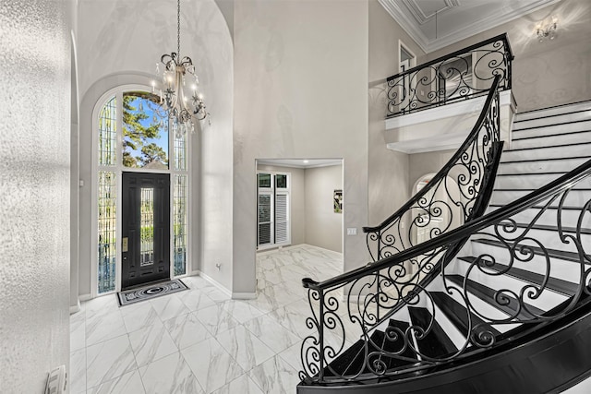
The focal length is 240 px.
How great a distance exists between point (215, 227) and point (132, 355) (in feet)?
7.68

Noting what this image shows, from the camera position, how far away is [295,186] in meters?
8.33

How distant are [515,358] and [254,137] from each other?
391cm

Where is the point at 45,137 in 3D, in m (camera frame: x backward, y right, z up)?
(-0.67, -0.69, 0.16)

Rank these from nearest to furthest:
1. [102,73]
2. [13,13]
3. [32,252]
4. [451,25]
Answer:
[13,13] → [32,252] → [102,73] → [451,25]

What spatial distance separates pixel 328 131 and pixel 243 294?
314 centimetres

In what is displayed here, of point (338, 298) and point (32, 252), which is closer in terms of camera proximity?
point (32, 252)

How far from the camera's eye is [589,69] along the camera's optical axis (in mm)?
4348

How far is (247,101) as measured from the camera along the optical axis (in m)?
4.12

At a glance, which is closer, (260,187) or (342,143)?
(342,143)

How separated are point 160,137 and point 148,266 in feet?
8.63

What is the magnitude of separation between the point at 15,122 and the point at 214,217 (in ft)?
14.8

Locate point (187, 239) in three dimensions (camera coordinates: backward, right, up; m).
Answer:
(-5.31, -2.37, -0.94)

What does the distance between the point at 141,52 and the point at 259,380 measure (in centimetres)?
530

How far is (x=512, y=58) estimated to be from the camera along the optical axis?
127 inches

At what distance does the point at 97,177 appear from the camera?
4.32 m

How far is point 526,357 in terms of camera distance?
124 centimetres

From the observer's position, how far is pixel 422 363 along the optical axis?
4.86 ft

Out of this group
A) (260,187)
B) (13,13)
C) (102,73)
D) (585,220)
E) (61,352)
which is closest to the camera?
(13,13)

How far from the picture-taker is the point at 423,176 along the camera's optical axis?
505cm

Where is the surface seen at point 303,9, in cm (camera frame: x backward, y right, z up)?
(-406, 13, 316)

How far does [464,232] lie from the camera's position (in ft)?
4.61

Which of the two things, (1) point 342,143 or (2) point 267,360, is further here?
(1) point 342,143
